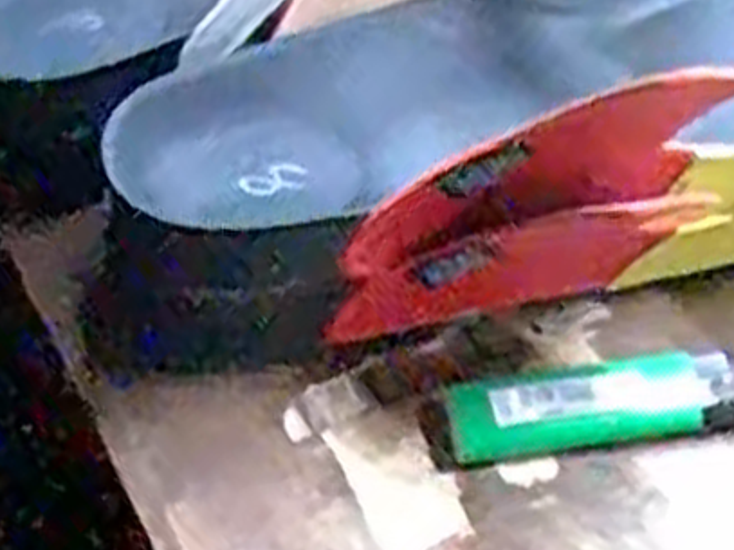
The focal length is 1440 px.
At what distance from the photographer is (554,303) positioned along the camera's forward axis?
403 millimetres

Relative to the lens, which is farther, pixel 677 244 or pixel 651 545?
pixel 677 244

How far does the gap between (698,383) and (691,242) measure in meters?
0.042

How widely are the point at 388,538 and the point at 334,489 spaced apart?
21 mm

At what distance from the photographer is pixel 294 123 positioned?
406 millimetres

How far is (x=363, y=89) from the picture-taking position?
0.413 meters

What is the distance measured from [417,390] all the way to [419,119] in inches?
3.08

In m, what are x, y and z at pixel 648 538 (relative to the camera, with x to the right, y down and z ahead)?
(0.072, 0.067, 0.364)

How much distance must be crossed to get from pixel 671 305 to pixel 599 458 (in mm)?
58

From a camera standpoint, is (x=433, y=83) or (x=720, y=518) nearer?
(x=720, y=518)

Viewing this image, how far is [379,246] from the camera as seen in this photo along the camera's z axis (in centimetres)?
37.1

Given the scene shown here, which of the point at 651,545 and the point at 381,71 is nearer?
the point at 651,545

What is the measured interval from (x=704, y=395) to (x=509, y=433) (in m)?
0.053

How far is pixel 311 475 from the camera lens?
0.382 meters

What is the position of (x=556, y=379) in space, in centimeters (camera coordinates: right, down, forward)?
(5.1, 2.8, 38.3)

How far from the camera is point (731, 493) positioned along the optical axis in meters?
0.372

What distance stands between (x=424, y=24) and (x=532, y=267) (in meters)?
0.087

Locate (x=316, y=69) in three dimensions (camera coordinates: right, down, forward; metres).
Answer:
(-0.014, -0.059, 0.412)

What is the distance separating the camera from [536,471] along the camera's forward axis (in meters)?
0.377

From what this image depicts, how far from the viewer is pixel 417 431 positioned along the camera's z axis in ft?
1.274

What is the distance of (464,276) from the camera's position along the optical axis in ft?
1.255
